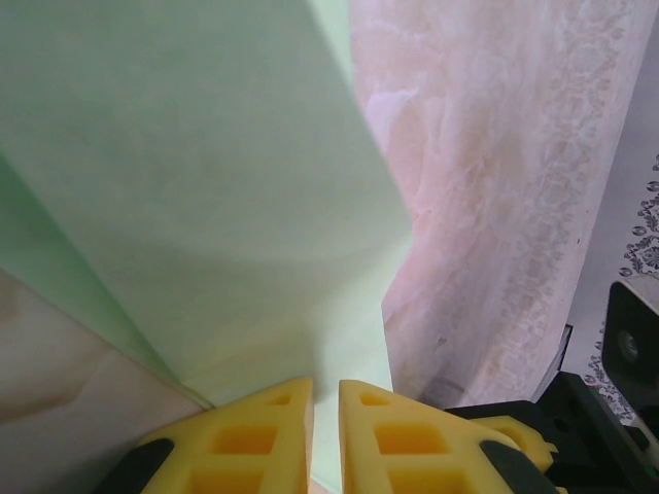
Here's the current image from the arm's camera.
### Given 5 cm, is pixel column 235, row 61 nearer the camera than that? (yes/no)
no

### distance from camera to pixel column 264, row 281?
approx. 7.7 cm

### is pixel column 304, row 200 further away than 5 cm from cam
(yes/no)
yes

